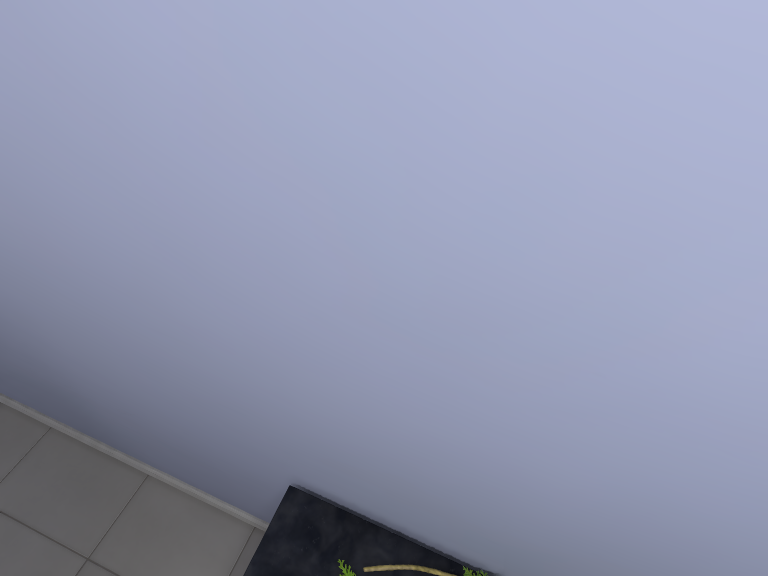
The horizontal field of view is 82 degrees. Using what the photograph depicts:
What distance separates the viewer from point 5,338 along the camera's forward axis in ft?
2.722

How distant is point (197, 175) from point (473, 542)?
24.30 inches

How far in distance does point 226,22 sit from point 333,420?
1.311ft

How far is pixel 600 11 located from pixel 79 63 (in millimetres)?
260

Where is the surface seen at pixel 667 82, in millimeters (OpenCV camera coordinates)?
(94, -68, 147)

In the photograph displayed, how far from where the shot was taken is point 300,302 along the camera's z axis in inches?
13.23

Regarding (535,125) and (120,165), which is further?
(120,165)

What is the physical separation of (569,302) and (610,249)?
1.63 inches

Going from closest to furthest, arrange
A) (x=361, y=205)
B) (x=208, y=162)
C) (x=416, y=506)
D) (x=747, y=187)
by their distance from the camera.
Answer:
(x=747, y=187), (x=361, y=205), (x=208, y=162), (x=416, y=506)

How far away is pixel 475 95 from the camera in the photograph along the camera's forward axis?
6.83 inches

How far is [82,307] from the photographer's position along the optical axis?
0.535 m

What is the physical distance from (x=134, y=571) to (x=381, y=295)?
1491 millimetres

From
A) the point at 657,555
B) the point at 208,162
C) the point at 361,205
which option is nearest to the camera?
the point at 361,205

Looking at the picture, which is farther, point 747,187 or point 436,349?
point 436,349

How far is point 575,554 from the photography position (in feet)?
1.674

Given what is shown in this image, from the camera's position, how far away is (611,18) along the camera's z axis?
0.140 m

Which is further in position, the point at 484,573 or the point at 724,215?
the point at 484,573

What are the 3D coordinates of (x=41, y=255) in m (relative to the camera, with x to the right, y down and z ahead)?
(-0.361, -0.034, 0.464)

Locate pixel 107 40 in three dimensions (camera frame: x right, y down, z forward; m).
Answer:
(-0.140, -0.125, 0.223)

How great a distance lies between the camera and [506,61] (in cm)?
16.1

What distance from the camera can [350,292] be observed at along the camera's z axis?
302 mm

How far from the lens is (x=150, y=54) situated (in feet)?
0.719

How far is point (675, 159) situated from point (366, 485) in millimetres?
587
